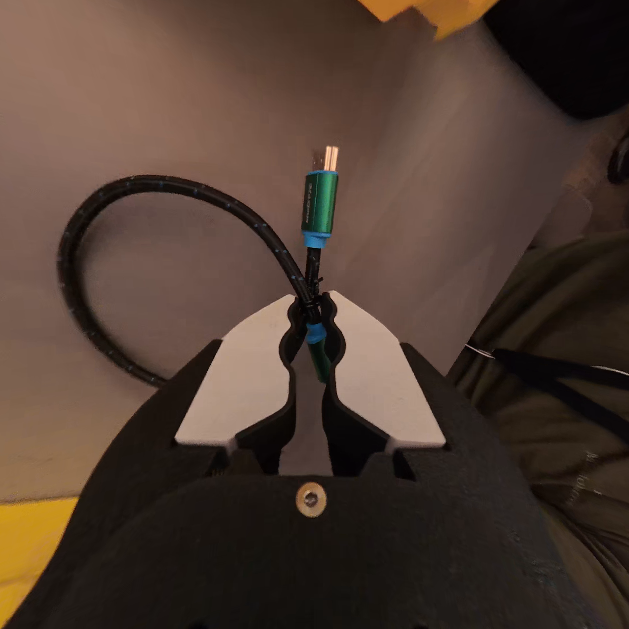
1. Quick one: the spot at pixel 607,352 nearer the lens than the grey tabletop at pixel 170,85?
no
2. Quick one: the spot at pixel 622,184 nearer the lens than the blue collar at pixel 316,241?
no
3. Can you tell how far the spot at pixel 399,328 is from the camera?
23.8 cm
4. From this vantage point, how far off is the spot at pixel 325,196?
11.6 cm
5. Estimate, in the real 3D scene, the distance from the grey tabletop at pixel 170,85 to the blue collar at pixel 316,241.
9.8 cm
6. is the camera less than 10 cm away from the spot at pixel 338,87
no
